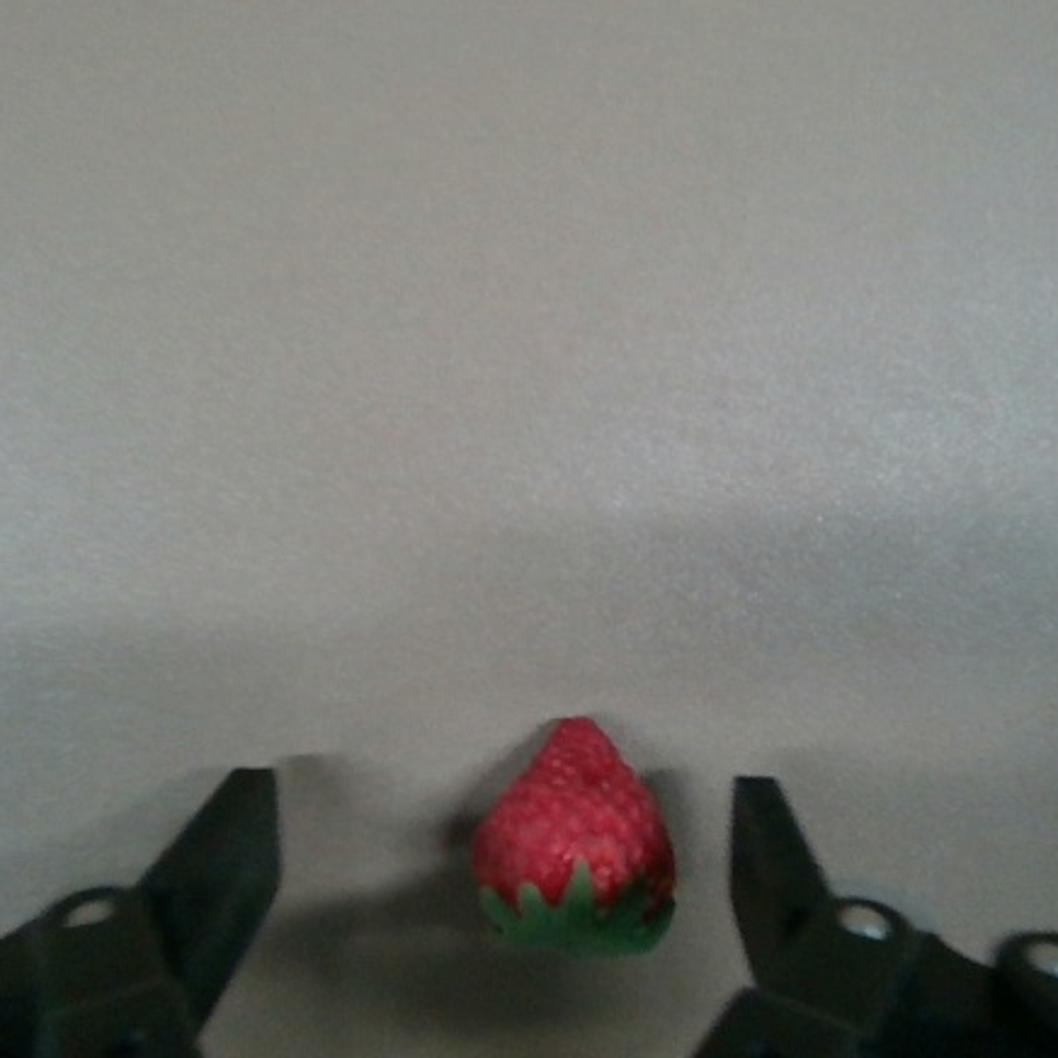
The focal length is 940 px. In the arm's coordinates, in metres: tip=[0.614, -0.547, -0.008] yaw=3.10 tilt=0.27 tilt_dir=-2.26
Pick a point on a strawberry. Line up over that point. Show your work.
Strawberry: at (573, 852)
Going straight down, the gripper lands at: (504, 841)
Error right in the picture ≈ 0.008 m
Error up in the picture ≈ 0.005 m
Picture right, in the arm's axes = (cos(yaw), sin(yaw)) = (cos(3.10), sin(3.10)) = (-0.999, 0.042)
Picture up, in the arm's axes = (-sin(yaw), cos(yaw)) = (-0.042, -0.999)
Move = error right × picture right + error up × picture up = 0.008 × (-0.999, 0.042) + 0.005 × (-0.042, -0.999) = (-0.008, -0.005) m
New position = tip + move = (0.614, -0.547) + (-0.008, -0.005) = (0.606, -0.552) m
Distance to move = √((-0.008)² + (-0.005)²) = 0.009 m
Already lined up (within 0.02 m)? 0.009 < 0.02, so yes
